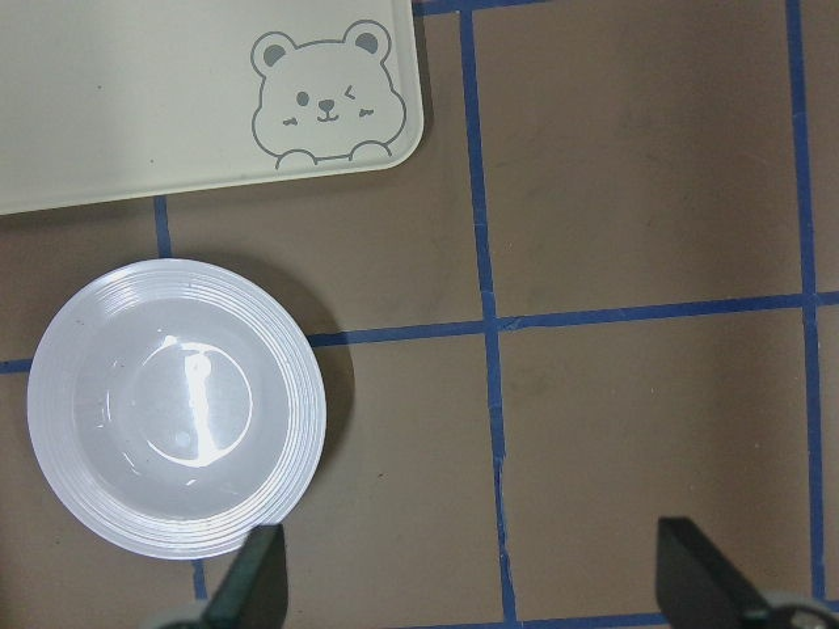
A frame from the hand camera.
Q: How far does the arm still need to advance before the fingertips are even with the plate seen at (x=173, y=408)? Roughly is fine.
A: 31 centimeters.
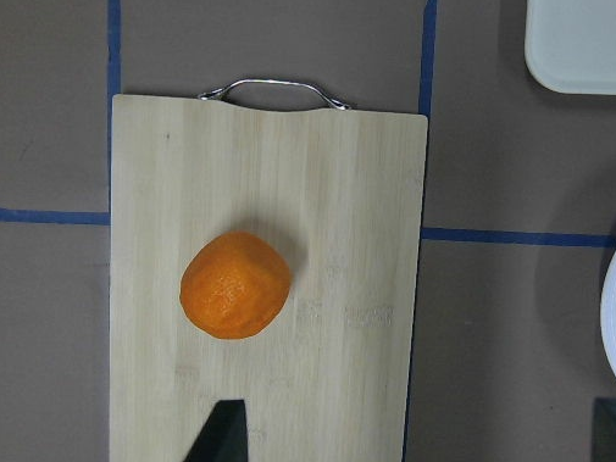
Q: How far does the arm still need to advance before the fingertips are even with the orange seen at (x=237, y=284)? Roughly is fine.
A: 22 centimeters.
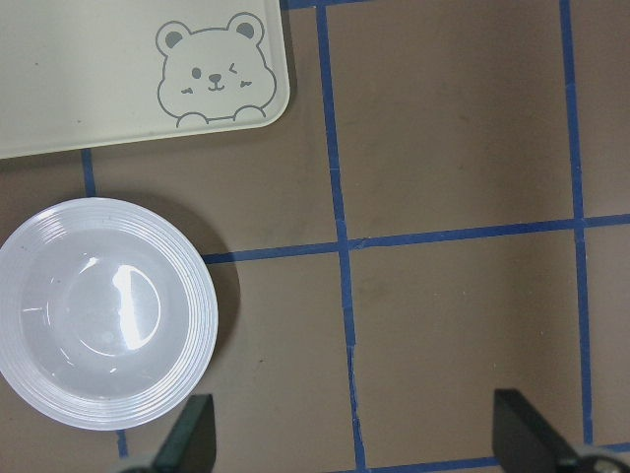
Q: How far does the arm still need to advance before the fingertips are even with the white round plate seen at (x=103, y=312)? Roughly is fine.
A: 30 centimeters.
